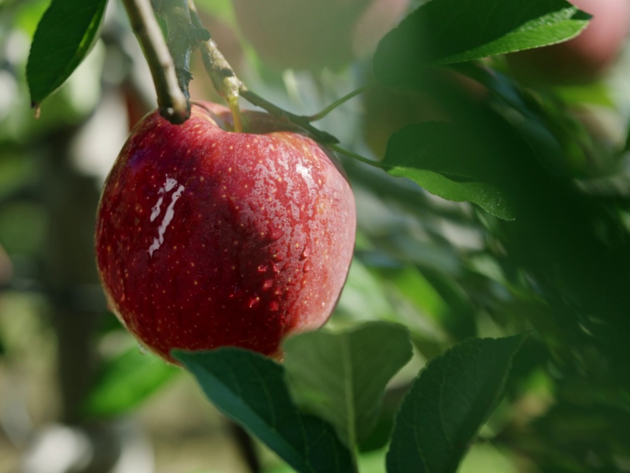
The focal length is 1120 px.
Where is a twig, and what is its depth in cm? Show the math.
Location: (288, 117)
Edges: (239, 89), (337, 142)
Apparent size = sqrt((337 - 239)**2 + (142 - 89)**2) = 111 px
Actual size ~ 3.7 cm
Depth = focal length * actual size / apparent size = 1120 * 3.7 / 111 = 37.3 cm
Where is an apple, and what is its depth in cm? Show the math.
Location: (224, 233)
Edges: (98, 246), (355, 218)
Apparent size = sqrt((355 - 98)**2 + (246 - 218)**2) = 259 px
Actual size ~ 8.1 cm
Depth = focal length * actual size / apparent size = 1120 * 8.1 / 259 = 35.0 cm
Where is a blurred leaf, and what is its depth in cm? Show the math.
Location: (345, 374)
Edges: (295, 403), (407, 337)
Apparent size = sqrt((407 - 295)**2 + (403 - 337)**2) = 130 px
Actual size ~ 3.6 cm
Depth = focal length * actual size / apparent size = 1120 * 3.6 / 130 = 31.0 cm
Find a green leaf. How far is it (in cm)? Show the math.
Location: (449, 404)
Edges: (398, 472), (517, 335)
Apparent size = sqrt((517 - 398)**2 + (472 - 335)**2) = 181 px
Actual size ~ 5.1 cm
Depth = focal length * actual size / apparent size = 1120 * 5.1 / 181 = 31.6 cm
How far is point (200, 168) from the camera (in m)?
0.343
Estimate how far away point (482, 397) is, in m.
0.309
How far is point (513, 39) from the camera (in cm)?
33.8
